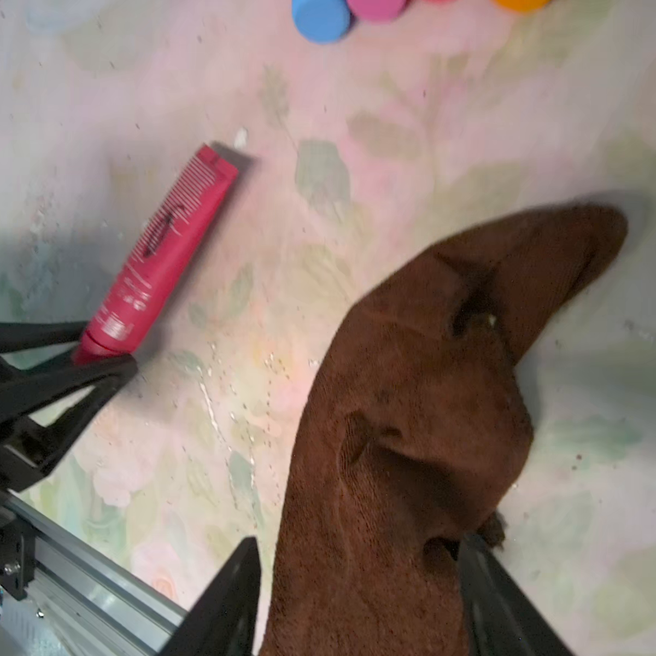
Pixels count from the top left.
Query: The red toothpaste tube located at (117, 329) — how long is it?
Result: I make the red toothpaste tube located at (117, 329) about 13.8 cm.
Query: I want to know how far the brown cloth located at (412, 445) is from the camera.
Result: It's about 16.3 cm away.
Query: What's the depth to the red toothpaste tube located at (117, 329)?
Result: Around 22.9 cm.
